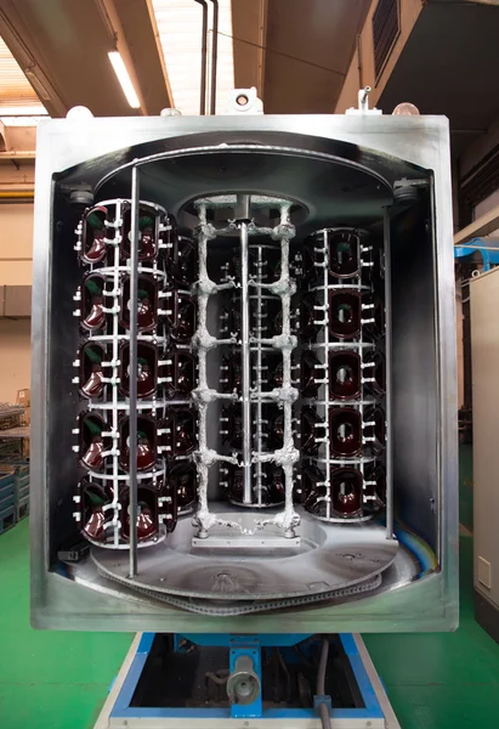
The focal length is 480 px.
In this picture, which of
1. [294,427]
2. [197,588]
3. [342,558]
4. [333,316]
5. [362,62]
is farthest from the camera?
[362,62]

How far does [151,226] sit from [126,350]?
46 centimetres

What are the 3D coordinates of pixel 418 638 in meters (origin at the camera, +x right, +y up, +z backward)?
(0.87, -1.41, -2.49)

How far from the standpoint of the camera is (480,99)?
3.83m

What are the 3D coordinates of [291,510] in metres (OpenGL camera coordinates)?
(0.15, -0.52, -1.72)

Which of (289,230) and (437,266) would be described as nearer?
(437,266)

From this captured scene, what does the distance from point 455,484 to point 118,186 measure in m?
1.48

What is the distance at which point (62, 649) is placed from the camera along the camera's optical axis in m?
2.41

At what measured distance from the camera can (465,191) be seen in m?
4.95

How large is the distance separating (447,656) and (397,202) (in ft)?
6.94

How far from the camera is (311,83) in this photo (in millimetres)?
4531

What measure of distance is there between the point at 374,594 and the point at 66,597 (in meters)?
0.90

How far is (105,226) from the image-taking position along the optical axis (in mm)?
1639

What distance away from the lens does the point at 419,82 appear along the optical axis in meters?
3.44

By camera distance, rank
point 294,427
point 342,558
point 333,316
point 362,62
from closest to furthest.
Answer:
point 342,558 < point 333,316 < point 294,427 < point 362,62

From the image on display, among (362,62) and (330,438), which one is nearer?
(330,438)

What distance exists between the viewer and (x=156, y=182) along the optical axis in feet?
5.49

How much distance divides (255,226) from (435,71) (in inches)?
97.1

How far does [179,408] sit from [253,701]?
106cm

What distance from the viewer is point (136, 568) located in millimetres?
1461

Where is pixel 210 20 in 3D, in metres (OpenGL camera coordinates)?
(-0.32, 2.82, -3.97)

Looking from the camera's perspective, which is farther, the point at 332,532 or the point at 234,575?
the point at 332,532

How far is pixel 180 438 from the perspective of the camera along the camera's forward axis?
2027 mm
